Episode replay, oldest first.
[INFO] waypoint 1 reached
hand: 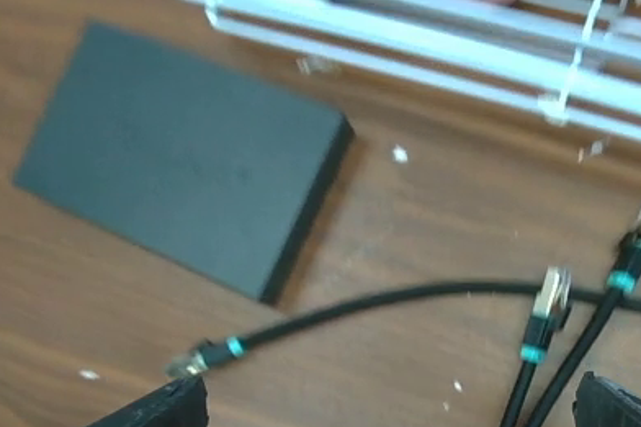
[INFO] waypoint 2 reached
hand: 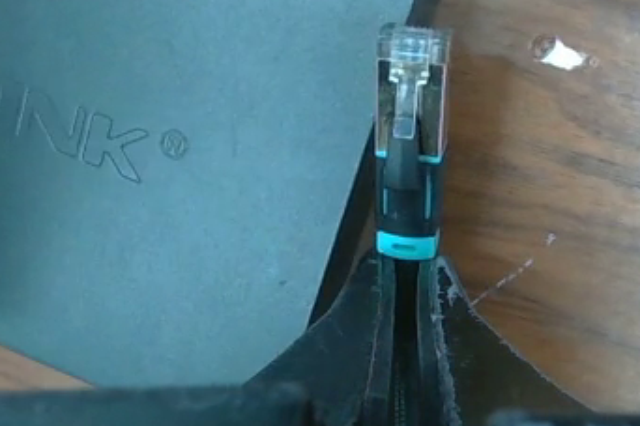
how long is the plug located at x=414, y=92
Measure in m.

0.042 meters

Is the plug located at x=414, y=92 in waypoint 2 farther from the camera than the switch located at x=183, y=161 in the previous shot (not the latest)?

no

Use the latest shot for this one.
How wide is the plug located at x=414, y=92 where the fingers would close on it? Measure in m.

0.011 meters

